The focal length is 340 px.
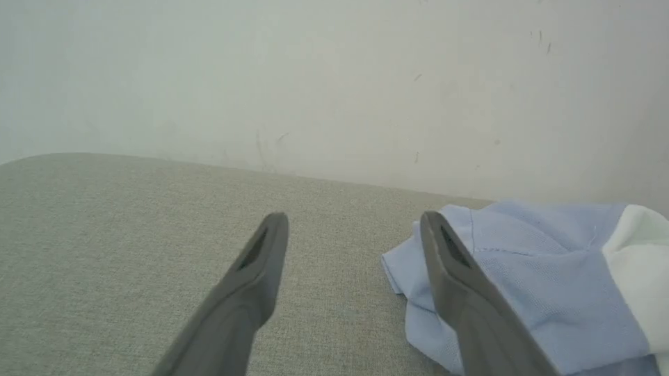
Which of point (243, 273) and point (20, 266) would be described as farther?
point (20, 266)

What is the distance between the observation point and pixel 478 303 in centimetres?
7.1

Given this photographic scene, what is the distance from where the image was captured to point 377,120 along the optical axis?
55.6cm

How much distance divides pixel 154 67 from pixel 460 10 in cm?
46.5

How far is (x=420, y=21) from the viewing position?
47.7cm

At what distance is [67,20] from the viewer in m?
0.53

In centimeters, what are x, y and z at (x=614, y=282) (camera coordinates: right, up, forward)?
(15.4, -5.2, 16.9)

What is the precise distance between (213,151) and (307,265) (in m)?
0.40

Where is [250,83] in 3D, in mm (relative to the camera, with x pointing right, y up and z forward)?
(-130, 162, 550)

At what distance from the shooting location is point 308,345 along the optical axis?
0.22m

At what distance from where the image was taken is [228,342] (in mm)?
68

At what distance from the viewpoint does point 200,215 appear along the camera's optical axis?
0.34 meters

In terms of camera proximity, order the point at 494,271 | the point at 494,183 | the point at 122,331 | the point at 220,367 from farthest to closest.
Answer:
1. the point at 494,183
2. the point at 122,331
3. the point at 494,271
4. the point at 220,367

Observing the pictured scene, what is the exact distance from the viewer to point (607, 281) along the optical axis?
171 mm

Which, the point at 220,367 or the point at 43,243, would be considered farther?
the point at 43,243

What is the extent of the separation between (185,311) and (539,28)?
0.55 m

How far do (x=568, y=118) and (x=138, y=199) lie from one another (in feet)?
2.00

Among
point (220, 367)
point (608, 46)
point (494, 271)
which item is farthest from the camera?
point (608, 46)

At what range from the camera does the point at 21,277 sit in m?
0.26

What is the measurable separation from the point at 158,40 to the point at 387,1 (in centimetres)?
34.1

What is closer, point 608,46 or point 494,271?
point 494,271

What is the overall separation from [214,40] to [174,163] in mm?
200

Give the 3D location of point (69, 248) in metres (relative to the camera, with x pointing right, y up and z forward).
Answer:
(-0.212, -0.049, 0.287)
